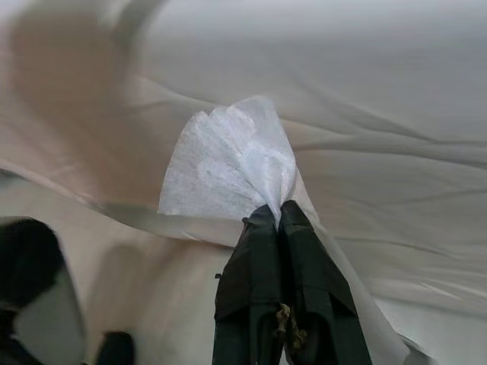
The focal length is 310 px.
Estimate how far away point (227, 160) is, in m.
0.117
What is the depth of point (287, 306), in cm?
6.7
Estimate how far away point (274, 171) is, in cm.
10.9
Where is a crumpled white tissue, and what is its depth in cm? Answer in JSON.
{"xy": [227, 166], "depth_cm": 11.7}
